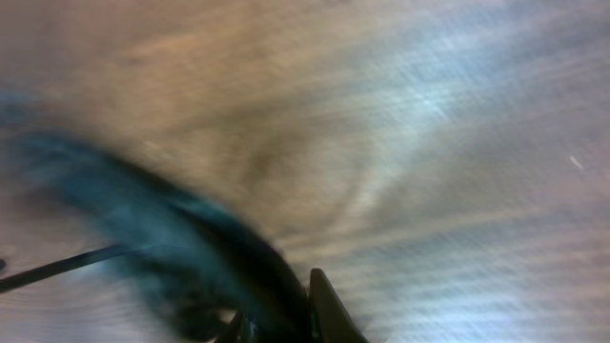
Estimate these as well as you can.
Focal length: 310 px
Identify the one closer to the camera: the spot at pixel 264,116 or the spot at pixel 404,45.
the spot at pixel 404,45

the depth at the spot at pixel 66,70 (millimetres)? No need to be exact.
302 millimetres

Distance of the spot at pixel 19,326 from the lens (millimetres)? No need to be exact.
395 millimetres

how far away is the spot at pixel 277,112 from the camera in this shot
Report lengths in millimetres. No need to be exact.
214 millimetres

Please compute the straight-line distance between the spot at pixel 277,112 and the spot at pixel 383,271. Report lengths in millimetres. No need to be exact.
125 millimetres

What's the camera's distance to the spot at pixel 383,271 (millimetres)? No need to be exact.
195 millimetres

